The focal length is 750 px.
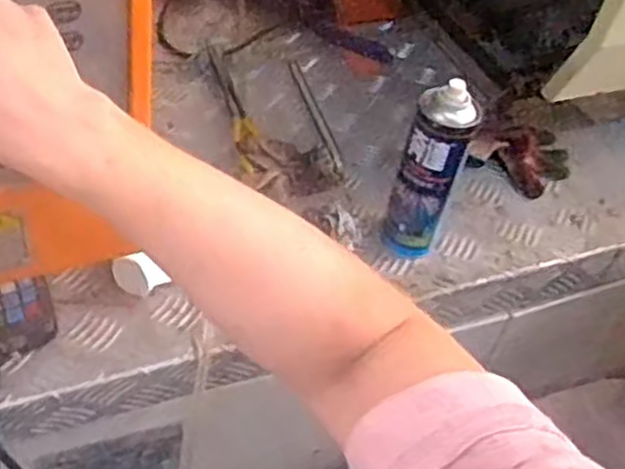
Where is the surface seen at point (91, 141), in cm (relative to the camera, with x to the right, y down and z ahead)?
(-10.6, -4.5, 34.7)

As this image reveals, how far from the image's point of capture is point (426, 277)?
864mm

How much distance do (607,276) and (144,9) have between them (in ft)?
2.342

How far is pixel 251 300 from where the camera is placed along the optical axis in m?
0.391

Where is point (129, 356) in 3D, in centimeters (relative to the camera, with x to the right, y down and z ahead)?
(-18.2, 11.6, 74.3)

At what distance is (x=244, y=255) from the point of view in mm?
389

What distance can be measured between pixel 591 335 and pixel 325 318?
816mm

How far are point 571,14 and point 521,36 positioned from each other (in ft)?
0.278

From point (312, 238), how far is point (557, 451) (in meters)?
0.162

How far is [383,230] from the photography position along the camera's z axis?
34.37 inches

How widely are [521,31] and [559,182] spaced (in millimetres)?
229

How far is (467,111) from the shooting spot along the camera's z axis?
0.740 meters

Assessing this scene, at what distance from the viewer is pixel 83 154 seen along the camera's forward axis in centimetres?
34.7

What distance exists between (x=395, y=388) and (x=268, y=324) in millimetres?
73

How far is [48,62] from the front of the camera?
0.349 meters

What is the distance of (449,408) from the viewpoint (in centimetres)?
35.2

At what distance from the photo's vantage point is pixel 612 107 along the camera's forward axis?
3.407 ft

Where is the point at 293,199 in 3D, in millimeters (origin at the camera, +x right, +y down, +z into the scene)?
(-26, -46, 904)
